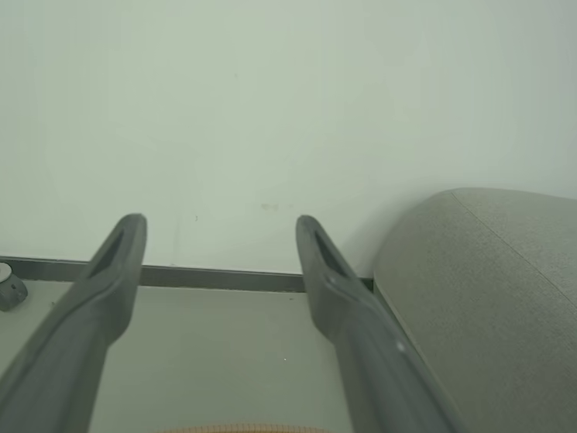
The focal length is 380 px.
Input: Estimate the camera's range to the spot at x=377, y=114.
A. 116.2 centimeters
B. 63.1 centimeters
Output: B. 63.1 centimeters
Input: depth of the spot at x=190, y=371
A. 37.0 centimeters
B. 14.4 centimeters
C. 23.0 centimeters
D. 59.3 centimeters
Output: D. 59.3 centimeters
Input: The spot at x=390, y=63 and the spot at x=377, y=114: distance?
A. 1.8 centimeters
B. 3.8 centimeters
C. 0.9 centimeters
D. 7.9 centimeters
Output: D. 7.9 centimeters
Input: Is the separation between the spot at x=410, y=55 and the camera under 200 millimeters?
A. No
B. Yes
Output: A. No
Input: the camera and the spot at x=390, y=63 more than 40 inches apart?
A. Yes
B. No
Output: B. No
